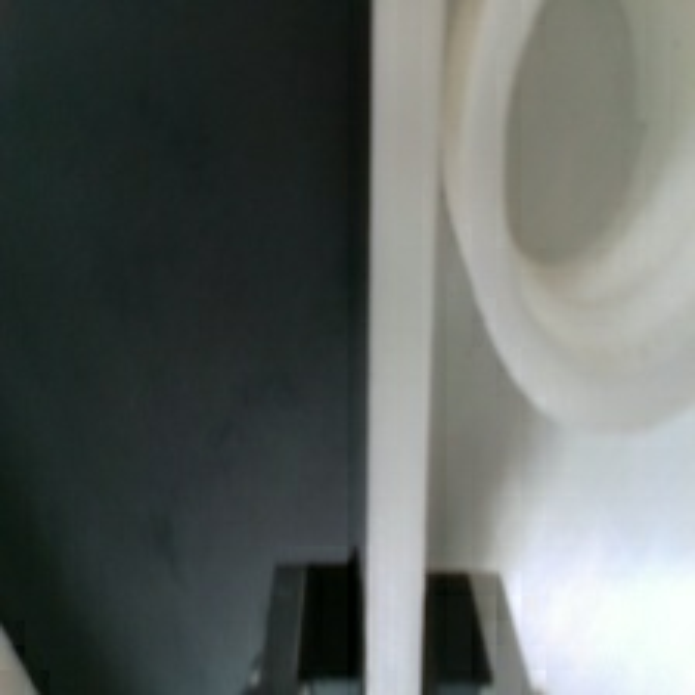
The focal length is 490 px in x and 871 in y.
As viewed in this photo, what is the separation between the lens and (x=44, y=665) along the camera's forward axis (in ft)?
0.433

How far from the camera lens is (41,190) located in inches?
4.17

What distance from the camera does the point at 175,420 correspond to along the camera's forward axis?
4.40 inches

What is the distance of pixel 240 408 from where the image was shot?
108 mm

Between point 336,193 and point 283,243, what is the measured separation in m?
0.012

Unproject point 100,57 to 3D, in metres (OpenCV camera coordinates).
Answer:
(-0.051, -0.032, 0.099)

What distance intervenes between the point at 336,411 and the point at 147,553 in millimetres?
53

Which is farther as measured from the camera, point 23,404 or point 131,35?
point 23,404

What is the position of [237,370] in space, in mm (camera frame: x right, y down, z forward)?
(-25, 4, 107)

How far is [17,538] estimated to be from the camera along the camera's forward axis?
0.125 meters

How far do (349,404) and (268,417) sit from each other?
1.8 cm

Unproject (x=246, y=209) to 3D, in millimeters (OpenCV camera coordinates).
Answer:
(-22, -15, 100)

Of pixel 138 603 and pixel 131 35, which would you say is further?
pixel 138 603

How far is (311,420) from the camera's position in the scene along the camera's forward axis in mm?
106

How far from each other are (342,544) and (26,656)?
9.1 cm

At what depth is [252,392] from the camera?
0.352 feet

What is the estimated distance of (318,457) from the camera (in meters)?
0.108

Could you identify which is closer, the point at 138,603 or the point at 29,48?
the point at 29,48

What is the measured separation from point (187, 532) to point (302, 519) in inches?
1.12

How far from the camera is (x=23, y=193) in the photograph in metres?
0.107

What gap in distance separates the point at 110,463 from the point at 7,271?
0.108 feet
